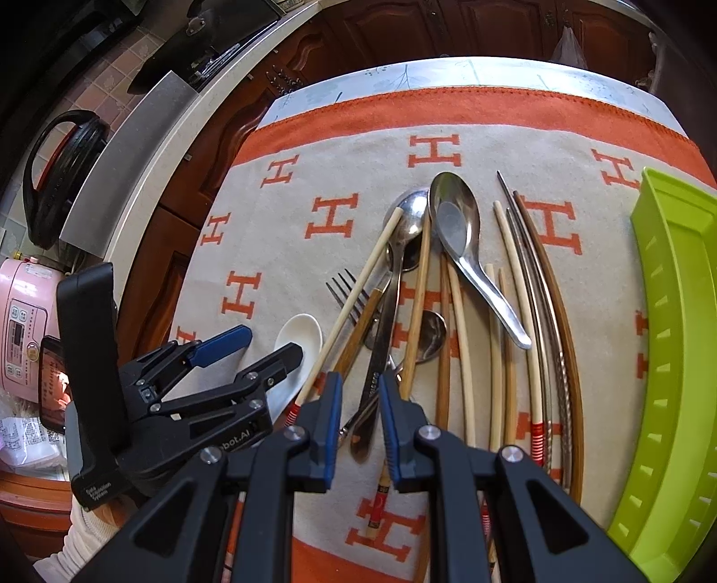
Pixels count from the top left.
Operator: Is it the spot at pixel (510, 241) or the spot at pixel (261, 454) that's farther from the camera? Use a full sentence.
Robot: Checking the spot at pixel (510, 241) against the spot at pixel (261, 454), the farther from the camera turns out to be the spot at pixel (510, 241).
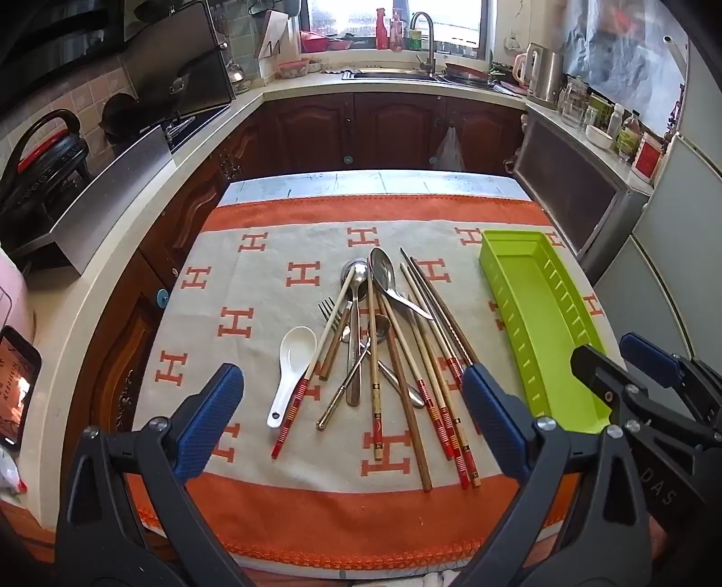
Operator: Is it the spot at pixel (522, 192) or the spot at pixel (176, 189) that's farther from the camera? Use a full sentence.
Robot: Checking the spot at pixel (522, 192) against the spot at pixel (176, 189), the farther from the camera turns out to be the spot at pixel (522, 192).
